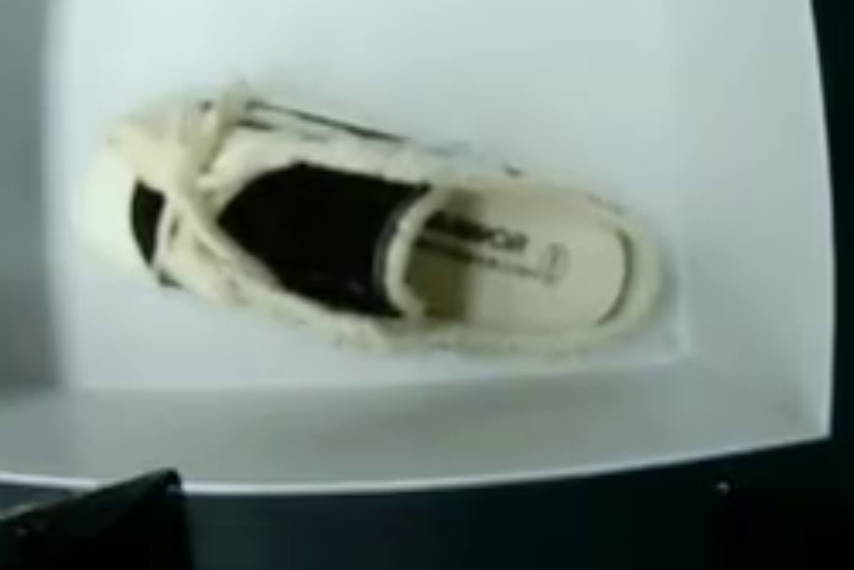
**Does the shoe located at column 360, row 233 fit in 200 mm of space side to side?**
Yes

